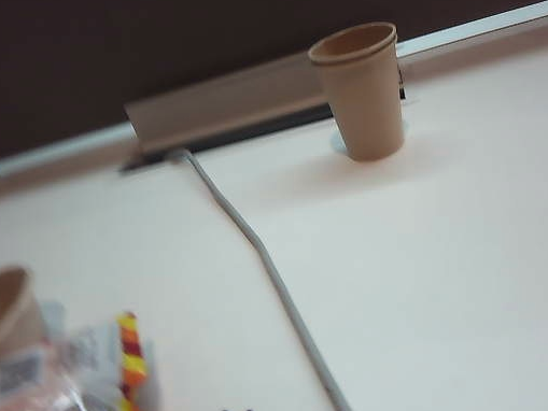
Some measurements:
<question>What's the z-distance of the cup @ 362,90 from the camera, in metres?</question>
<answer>I'd say 0.401 metres.</answer>
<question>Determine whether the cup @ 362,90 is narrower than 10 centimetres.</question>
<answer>Yep</answer>
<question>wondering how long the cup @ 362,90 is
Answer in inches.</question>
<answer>4.5 inches or so.</answer>
